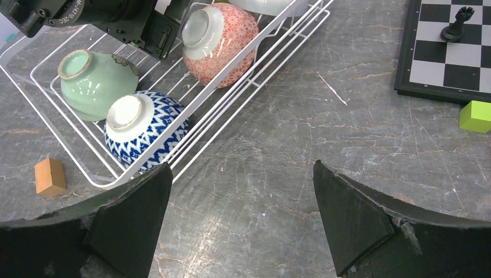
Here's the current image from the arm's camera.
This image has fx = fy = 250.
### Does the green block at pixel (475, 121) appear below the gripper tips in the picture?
no

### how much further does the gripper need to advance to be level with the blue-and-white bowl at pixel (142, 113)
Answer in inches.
5.2 inches

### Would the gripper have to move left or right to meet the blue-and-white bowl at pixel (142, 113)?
left

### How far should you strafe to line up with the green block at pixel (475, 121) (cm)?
right by 25.5 centimetres

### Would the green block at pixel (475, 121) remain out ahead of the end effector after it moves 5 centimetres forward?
yes

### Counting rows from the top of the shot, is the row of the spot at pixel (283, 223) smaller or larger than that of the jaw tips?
larger

